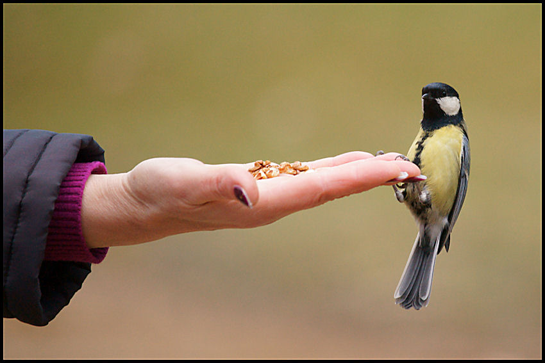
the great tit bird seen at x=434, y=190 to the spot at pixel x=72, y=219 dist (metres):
0.227
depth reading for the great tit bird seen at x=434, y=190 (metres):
0.431
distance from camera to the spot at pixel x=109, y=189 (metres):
0.340
